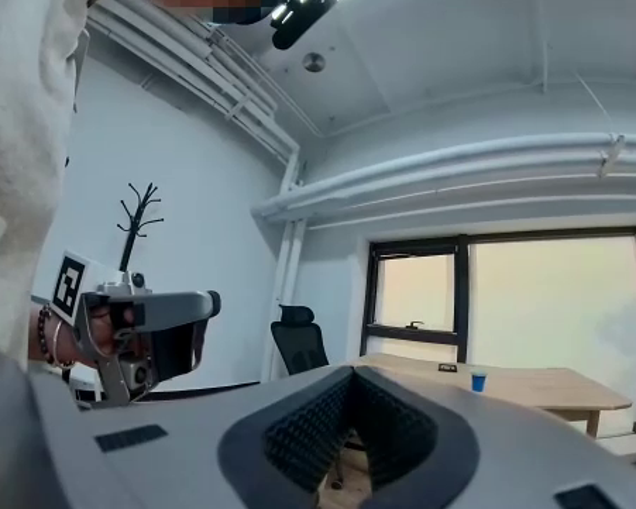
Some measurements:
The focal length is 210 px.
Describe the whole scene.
This is a pale-walled room with white pipes running along the walls and ceiling, seen from above the dark jaws of a gripper. A wooden table with a few items on it stands by a dark-framed window, with a black office chair nearby. On the left, a person's hand holds a grey device with a black-and-white marker, and a black coat rack stands behind it.
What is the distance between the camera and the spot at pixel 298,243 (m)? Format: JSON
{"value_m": 2.25}
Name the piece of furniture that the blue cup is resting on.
A light wooden table.
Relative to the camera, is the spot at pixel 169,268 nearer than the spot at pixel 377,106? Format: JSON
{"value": true}
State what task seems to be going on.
Someone seems to be using hand-held grippers near a table, perhaps to handle a cup, but the exact task isn't clear.
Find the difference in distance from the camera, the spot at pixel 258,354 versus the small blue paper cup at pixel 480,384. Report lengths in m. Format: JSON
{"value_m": 1.70}
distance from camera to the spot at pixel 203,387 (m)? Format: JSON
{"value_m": 1.82}
